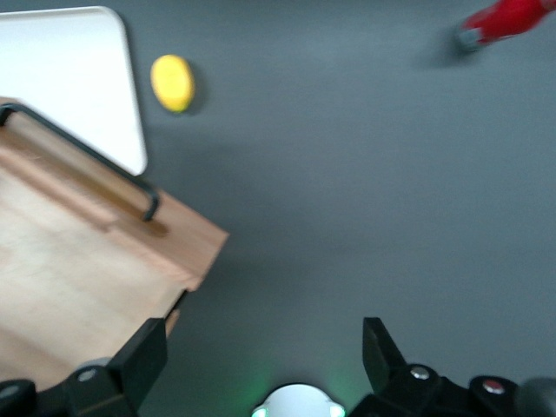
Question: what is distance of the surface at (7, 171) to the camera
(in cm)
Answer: About 28.1 centimeters

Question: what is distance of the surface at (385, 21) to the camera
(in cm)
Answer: About 52.1 centimeters

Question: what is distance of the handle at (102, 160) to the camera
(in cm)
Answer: About 31.7 centimeters

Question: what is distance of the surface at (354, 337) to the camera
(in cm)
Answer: About 67.2 centimeters

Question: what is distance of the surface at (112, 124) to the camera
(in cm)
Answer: About 56.0 centimeters

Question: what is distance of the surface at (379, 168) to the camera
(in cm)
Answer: About 58.1 centimeters

